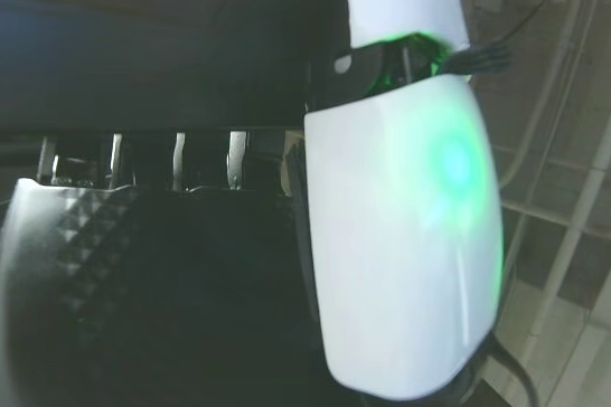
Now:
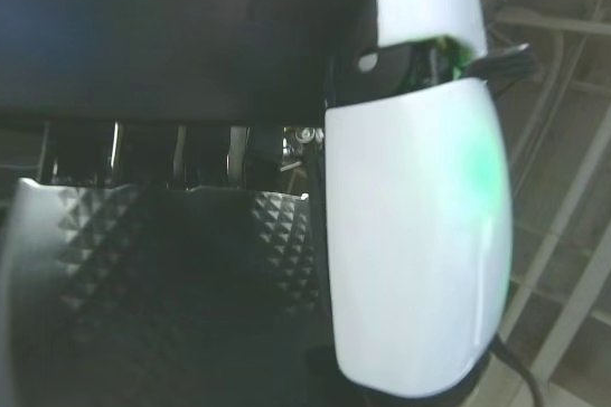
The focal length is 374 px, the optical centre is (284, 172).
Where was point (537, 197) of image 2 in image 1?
[579, 130]
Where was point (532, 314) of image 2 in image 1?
[586, 256]
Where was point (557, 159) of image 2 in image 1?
[596, 85]
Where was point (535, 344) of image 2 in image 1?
[594, 287]
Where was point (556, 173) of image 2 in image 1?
[597, 101]
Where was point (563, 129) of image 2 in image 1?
[599, 50]
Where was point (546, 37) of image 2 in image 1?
out of view
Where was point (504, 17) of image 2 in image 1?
out of view
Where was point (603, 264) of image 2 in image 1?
out of view
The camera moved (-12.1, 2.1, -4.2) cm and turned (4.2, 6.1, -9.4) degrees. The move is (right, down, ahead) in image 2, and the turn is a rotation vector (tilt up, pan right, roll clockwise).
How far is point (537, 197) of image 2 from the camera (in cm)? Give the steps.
In image 1: (579, 130)
Lens distortion: too large to triangulate
Estimated depth: about 228.0 cm
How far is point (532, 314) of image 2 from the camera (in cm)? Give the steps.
In image 1: (586, 256)
Lens distortion: too large to triangulate
Estimated depth: about 212.0 cm
